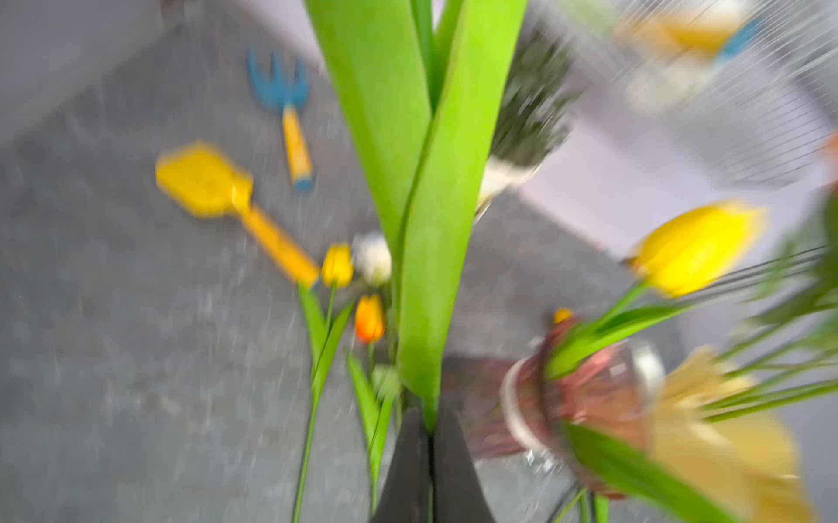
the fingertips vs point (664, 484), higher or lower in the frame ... higher
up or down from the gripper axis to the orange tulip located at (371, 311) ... down
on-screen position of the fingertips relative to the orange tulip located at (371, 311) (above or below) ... below
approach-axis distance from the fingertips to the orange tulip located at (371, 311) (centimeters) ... 20.8
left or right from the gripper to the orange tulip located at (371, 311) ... left
